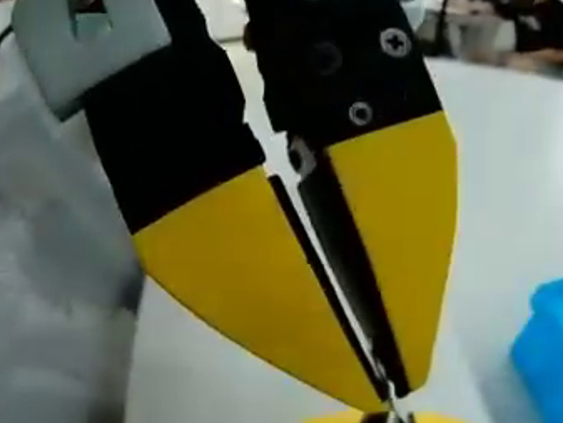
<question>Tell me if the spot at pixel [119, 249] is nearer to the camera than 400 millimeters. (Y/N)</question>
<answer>Y.</answer>
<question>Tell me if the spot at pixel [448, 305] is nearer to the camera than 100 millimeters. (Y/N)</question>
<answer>N.</answer>
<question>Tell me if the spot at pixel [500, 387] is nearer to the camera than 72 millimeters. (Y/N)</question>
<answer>N.</answer>
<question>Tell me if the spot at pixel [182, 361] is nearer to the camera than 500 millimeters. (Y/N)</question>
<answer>Y.</answer>
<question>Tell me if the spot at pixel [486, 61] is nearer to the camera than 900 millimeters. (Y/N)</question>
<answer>N.</answer>
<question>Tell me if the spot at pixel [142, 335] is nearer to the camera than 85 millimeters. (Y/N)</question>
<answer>N.</answer>
